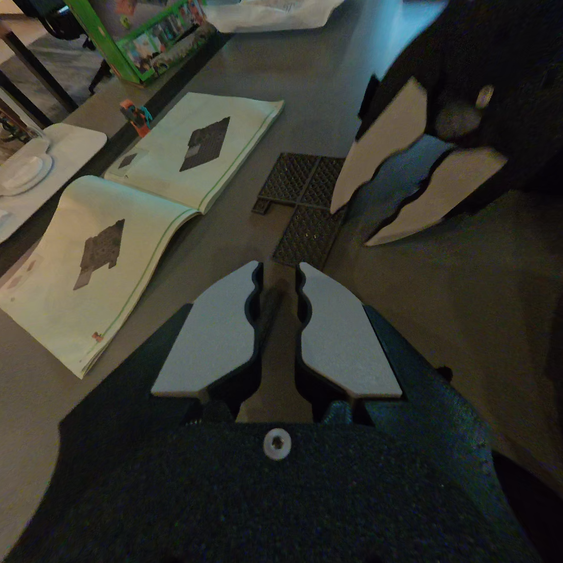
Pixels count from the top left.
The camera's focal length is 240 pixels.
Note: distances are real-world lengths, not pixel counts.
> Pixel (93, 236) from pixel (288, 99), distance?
30.5 cm.
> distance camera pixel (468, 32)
11.2 cm.
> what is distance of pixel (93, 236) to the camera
26.2 cm.
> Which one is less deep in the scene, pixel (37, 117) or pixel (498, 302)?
Pixel (498, 302).
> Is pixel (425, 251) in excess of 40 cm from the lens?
No.
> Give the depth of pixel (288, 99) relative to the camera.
32.8 cm.
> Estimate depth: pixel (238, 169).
28.6 cm.
